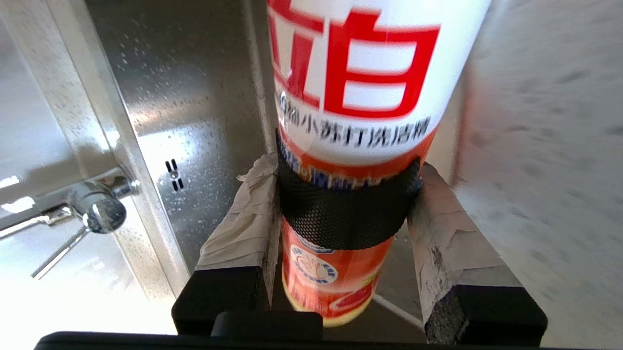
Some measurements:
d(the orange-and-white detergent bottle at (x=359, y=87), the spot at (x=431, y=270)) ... 2.4 inches
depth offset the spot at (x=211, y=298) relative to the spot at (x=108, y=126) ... -13.4 inches
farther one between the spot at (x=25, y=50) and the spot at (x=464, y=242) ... The spot at (x=25, y=50)
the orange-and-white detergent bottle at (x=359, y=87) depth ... 2.9 inches
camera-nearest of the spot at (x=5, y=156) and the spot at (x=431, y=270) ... The spot at (x=431, y=270)
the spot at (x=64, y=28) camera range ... 14.5 inches
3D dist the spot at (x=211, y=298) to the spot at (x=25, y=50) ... 18.2 inches
